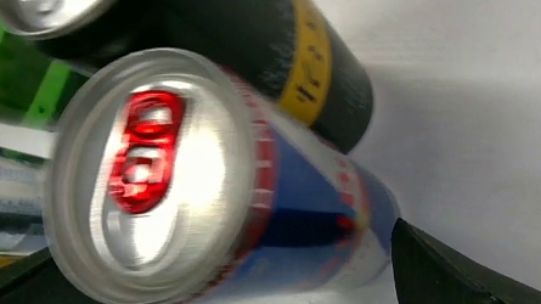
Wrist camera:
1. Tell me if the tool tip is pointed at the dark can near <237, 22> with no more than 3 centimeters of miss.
No
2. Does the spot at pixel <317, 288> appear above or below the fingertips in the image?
Below
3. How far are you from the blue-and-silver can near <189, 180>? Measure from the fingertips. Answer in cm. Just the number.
5.9
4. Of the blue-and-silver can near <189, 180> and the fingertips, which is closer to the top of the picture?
The blue-and-silver can near <189, 180>
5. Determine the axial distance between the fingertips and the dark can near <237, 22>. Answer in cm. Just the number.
2.6
